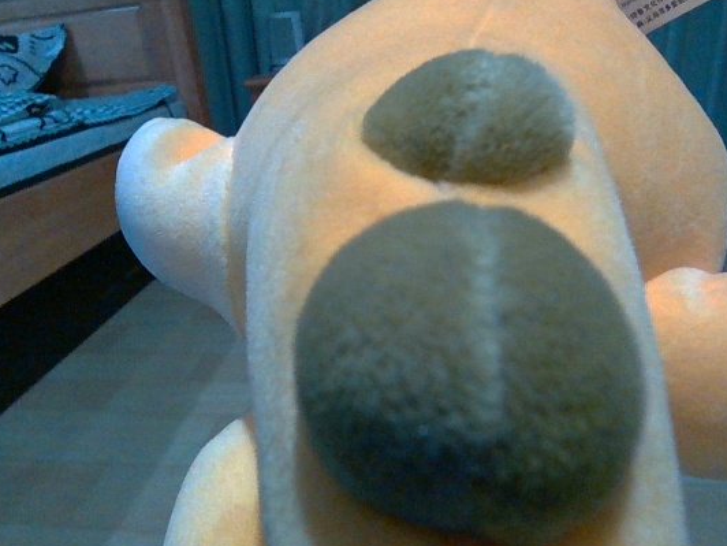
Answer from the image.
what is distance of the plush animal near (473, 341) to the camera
around 82 mm
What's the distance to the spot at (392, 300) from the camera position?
around 88 mm
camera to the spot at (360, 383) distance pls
around 85 mm
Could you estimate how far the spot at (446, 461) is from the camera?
around 79 mm
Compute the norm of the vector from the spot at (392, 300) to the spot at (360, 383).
around 14 mm
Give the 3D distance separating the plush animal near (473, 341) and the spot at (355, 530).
around 38 mm
